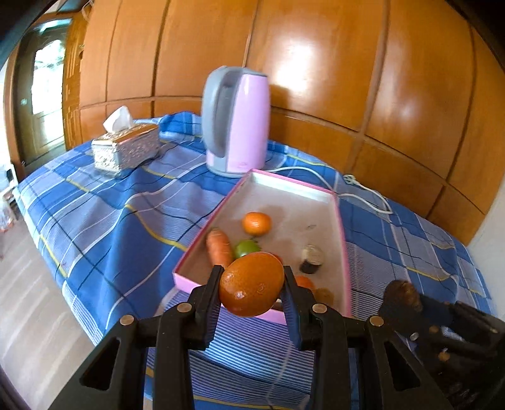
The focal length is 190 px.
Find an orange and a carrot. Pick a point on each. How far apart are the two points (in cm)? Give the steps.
Orange: pixel (251, 284), depth ≈ 9.2 cm
Carrot: pixel (220, 251), depth ≈ 21.6 cm
Offset across the image ≈ 3.5 cm
Depth offset = 21.6 − 9.2 = 12.4 cm
Straight-line distance = √(offset across the image² + depth offset²) = √(3.5² + 12.4²) = 12.9 cm
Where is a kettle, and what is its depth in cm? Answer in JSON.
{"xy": [235, 101], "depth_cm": 32.5}
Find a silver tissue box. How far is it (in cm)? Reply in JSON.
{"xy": [120, 151], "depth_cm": 34.1}
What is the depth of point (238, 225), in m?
0.295
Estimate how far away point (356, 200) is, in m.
0.428
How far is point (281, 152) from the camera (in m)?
0.563
